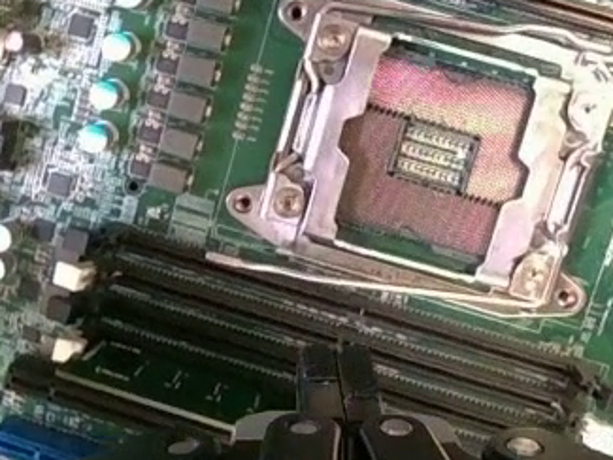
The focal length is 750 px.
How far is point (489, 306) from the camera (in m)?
0.206
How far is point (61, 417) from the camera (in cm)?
22.5
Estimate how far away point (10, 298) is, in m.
0.223
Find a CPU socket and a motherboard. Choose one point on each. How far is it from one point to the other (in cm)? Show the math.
CPU socket: at (434, 166), depth ≈ 20.4 cm
Motherboard: at (321, 59), depth ≈ 19.9 cm
Offset across the image ≈ 4.3 cm
Depth offset = 20.4 − 19.9 = 0.5 cm
Total distance = √(offset across the image² + depth offset²) = √(4.3² + 0.5²) = 4.3 cm
